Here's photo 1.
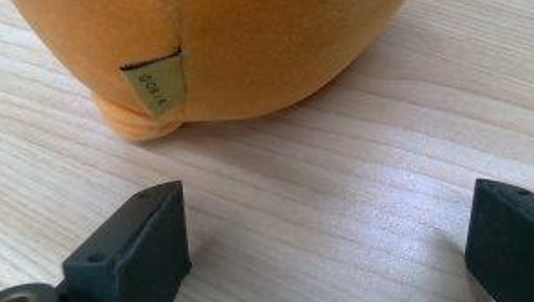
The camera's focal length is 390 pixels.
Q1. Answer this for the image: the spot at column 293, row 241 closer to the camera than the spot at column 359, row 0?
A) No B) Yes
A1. A)

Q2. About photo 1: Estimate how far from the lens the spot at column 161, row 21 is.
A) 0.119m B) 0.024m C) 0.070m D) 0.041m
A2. C)

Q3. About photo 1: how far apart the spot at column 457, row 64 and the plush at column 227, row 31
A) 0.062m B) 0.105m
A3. B)

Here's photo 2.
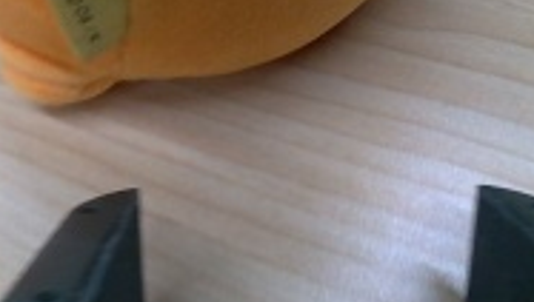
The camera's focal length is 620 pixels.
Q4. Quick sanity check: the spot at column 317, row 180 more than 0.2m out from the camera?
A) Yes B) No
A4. B)

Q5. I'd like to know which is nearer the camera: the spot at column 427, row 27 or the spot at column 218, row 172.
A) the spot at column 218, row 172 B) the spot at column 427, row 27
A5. A)

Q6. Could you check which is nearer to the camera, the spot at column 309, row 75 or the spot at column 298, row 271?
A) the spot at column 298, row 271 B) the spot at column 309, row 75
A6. A)

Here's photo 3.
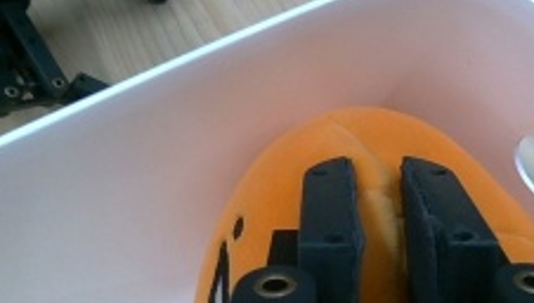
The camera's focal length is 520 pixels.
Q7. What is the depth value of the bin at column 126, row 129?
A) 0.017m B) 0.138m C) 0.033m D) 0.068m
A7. B)

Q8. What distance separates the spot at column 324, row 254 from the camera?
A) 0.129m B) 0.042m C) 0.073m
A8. C)

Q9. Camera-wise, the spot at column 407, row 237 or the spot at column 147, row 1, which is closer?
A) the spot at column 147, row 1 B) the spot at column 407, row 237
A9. B)

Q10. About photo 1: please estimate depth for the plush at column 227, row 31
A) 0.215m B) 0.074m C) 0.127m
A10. B)

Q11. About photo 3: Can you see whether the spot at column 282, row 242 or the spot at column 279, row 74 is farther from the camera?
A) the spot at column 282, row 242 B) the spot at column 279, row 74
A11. B)

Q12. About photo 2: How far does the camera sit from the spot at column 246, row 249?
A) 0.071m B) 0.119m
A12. B)

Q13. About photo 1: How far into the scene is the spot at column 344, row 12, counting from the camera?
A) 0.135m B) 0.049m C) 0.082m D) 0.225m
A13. C)

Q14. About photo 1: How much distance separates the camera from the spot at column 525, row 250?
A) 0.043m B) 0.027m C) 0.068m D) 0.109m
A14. C)

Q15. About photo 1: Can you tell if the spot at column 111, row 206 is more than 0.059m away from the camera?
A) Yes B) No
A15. A)

